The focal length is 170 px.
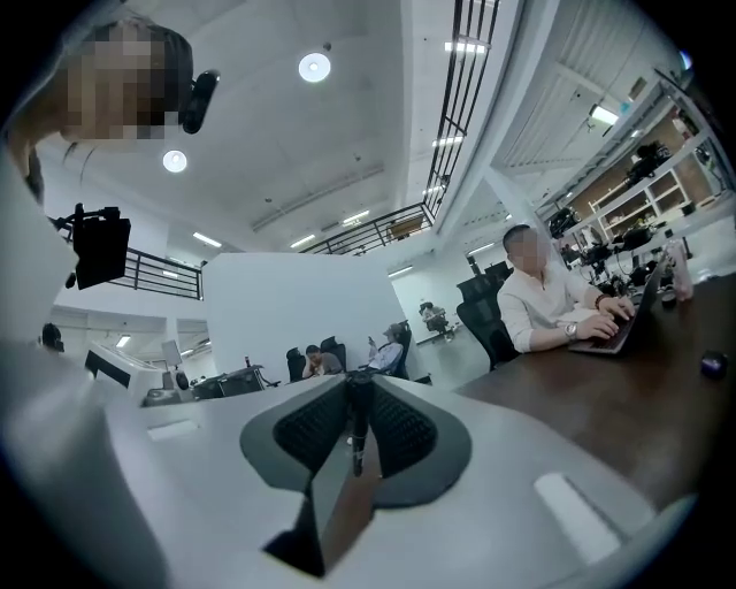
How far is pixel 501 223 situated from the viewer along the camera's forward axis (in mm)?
3895

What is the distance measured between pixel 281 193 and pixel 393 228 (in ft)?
12.27

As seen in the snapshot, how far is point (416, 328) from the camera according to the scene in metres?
4.57

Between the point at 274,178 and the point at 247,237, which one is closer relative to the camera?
the point at 274,178

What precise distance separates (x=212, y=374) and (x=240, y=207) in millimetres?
5227

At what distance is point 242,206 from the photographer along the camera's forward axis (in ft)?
14.65

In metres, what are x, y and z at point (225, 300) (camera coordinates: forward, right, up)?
(2.975, -2.823, -0.217)

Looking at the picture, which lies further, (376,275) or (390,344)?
(376,275)

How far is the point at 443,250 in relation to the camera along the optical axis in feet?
16.23

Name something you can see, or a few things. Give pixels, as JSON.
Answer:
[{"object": "thin dark pen", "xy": [359, 423]}, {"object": "holder", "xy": [337, 511]}]

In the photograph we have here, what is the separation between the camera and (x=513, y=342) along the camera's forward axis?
0.58 m

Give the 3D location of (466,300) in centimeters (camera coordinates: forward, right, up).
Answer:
(114.0, 72.2, -7.6)

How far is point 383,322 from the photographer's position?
2.47m

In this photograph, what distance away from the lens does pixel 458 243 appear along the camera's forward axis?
4947mm

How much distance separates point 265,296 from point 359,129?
4738 mm

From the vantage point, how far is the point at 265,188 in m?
4.32

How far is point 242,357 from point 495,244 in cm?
746.8

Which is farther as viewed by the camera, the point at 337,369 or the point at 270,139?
the point at 270,139
